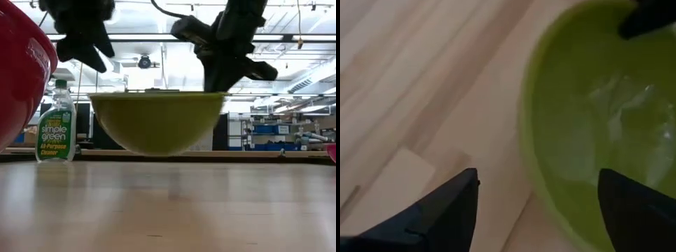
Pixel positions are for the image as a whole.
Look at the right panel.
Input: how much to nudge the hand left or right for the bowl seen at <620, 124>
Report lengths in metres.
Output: right: 0.076 metres
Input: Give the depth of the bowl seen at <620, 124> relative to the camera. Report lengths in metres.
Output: about 0.236 metres
